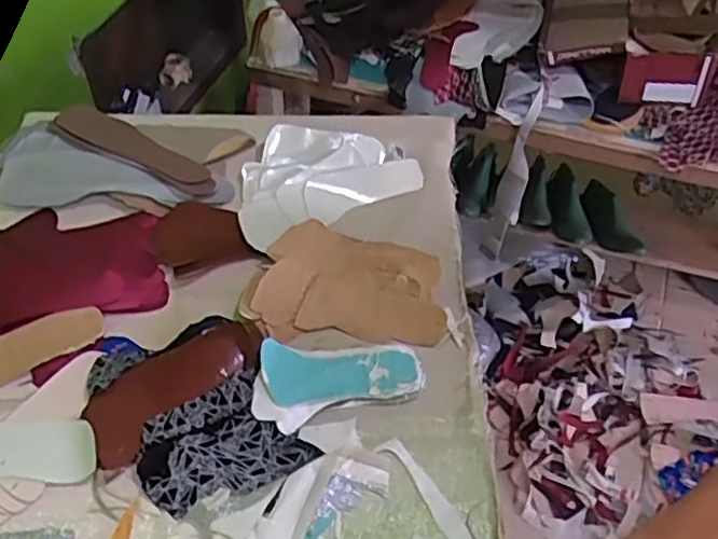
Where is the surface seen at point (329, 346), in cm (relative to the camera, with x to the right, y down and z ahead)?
(-3.3, 8.7, 80.0)

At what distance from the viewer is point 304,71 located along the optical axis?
1274 millimetres

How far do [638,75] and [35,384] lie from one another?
40.84 inches

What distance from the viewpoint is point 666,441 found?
157.1 cm

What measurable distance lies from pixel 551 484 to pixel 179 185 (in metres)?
1.03

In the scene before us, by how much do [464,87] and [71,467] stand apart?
87.3 centimetres

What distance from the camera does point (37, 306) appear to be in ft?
2.53

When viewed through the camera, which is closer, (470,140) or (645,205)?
(470,140)

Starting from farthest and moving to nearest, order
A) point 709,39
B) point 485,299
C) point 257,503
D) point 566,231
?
point 485,299
point 566,231
point 709,39
point 257,503

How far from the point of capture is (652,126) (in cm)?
121.0

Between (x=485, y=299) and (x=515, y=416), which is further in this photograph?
(x=485, y=299)

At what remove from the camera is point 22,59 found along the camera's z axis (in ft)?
3.77

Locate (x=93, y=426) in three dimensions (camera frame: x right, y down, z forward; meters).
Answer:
(-0.257, 0.152, 0.685)

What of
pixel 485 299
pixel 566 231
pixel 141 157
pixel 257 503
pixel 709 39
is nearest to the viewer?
pixel 257 503

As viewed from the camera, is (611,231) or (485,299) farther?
(485,299)

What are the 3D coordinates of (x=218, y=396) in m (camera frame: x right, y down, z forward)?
(-0.143, 0.129, 0.720)

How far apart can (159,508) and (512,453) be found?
1.03 metres

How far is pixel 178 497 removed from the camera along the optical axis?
2.211 feet

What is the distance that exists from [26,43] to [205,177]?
0.49 m

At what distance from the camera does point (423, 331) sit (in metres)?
0.80

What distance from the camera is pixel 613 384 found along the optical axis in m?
1.65

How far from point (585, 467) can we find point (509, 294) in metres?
0.47

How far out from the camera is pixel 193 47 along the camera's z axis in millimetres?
1774
